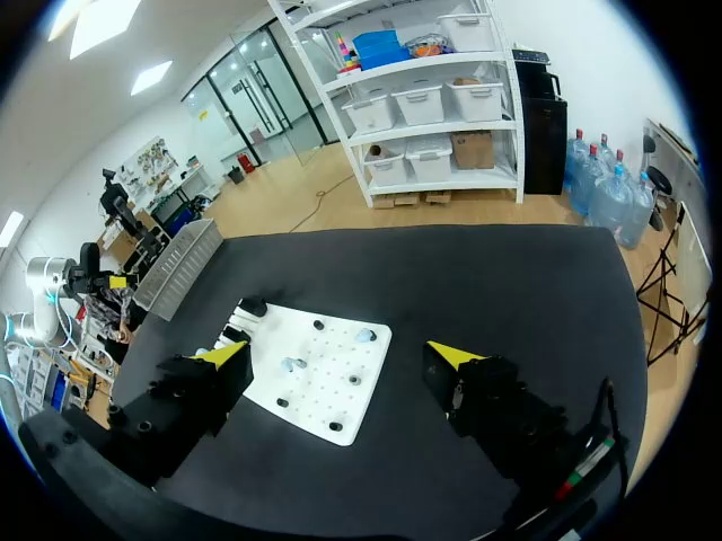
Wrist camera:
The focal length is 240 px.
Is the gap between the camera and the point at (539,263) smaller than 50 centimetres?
Yes
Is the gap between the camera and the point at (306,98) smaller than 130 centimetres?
No
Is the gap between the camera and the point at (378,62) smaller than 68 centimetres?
No
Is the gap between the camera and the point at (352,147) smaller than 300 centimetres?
Yes
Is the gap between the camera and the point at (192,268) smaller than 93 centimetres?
Yes
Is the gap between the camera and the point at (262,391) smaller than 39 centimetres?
Yes
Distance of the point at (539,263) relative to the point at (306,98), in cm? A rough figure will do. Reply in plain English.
Estimated: 365 centimetres.
